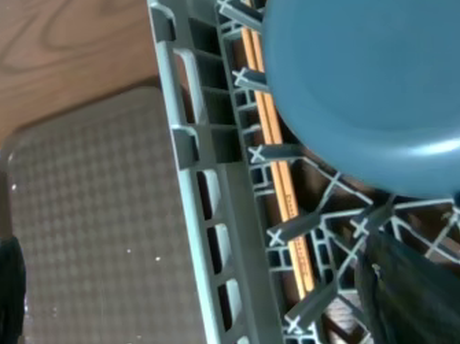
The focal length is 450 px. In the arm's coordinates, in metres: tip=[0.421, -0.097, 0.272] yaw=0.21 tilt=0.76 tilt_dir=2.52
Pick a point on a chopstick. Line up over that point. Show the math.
Chopstick: at (287, 202)
Where the gripper would land: (388, 191)
Gap right in the image ≈ -0.073 m
Gap up in the image ≈ -0.011 m
Image right, in the arm's axes = (cos(yaw), sin(yaw)) = (cos(0.21), sin(0.21)) = (0.978, 0.208)
Image up, in the arm's axes = (-sin(yaw), cos(yaw)) = (-0.208, 0.978)
Move = gap right × image right + gap up × image up = -0.073 × (0.978, 0.208) + (-0.011) × (-0.208, 0.978) = (-0.069, -0.026) m
Target = tip + move = (0.421, -0.097) + (-0.069, -0.026) = (0.352, -0.123) m
Length of the move = √((-0.069)² + (-0.026)²) = 0.074 m
Already lined up (within 0.02 m)? 0.074 ≥ 0.02, so no
